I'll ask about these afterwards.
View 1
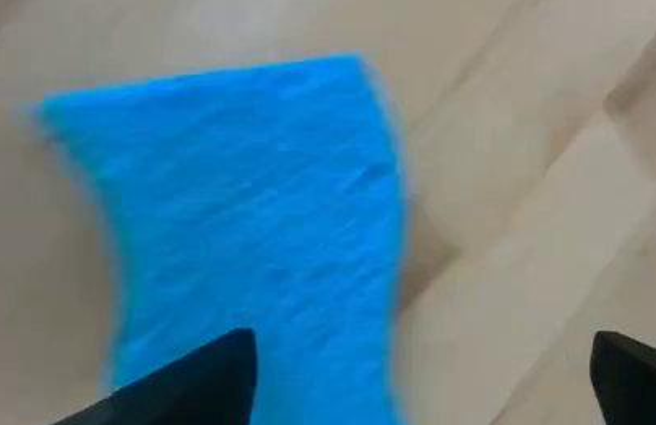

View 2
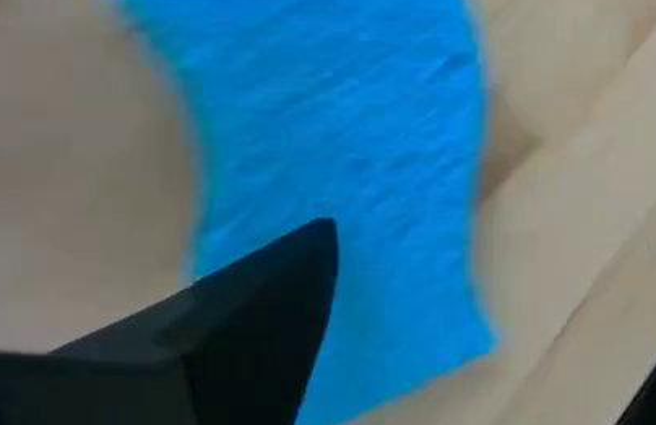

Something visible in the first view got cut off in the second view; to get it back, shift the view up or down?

up

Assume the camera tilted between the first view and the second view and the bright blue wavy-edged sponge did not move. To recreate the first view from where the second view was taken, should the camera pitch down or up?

up

